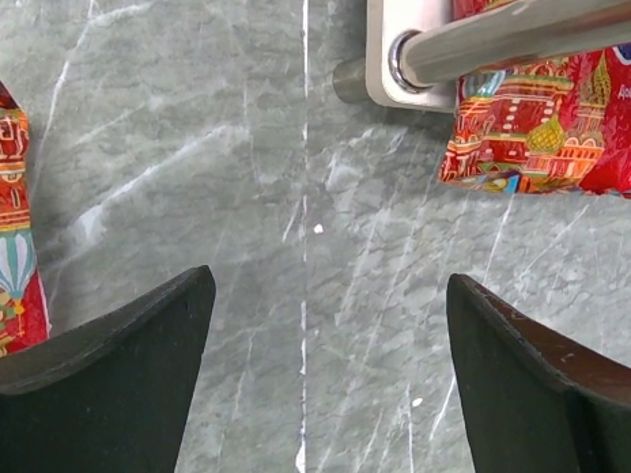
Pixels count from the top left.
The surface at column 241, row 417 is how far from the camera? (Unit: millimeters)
304 mm, roughly.
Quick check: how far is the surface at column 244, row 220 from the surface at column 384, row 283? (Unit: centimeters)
10 cm or so.
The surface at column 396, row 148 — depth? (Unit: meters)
Close to 0.33 m.
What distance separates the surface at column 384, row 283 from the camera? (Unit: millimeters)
It's roughly 338 mm from the lens.
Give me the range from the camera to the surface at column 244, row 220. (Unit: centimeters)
Looks like 29 cm.
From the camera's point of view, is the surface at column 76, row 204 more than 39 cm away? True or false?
false
